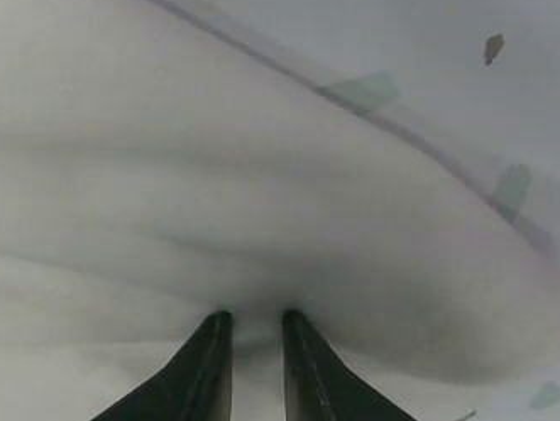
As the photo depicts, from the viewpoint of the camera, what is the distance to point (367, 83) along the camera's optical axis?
118 millimetres

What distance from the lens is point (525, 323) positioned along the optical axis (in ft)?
0.50

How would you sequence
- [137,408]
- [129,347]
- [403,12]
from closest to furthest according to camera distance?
[137,408] < [403,12] < [129,347]

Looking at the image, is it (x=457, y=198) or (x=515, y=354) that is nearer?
(x=457, y=198)

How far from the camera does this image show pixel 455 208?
13.3cm

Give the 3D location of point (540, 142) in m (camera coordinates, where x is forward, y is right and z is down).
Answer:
(0.127, 0.049, -0.013)

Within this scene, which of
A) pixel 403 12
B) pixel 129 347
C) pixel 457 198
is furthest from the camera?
pixel 129 347

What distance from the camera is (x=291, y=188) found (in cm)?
12.8

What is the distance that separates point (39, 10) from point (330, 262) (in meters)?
0.07

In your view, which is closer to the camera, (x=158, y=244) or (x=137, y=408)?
(x=137, y=408)

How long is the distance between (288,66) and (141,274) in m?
0.05

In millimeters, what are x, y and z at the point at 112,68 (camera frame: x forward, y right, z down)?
(112, -28, -24)

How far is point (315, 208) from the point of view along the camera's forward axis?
0.13 meters

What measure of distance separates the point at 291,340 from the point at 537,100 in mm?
62

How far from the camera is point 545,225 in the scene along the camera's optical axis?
0.14m

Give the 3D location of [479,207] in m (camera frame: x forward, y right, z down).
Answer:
(0.134, 0.040, -0.001)

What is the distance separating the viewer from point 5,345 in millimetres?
150

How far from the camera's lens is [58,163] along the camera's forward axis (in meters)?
0.12

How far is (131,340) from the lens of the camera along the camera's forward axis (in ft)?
0.49

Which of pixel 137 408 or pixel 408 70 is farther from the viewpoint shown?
pixel 408 70

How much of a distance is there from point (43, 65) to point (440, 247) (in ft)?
0.28

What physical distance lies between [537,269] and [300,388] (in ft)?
0.22

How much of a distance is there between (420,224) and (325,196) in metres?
0.02
